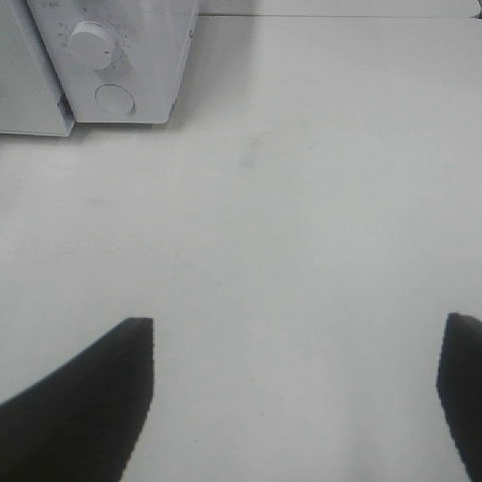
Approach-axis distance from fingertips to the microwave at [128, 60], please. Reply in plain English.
Around 0.378 m forward.
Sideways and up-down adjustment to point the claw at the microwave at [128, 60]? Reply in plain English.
Move 0.144 m left and 0.045 m up.
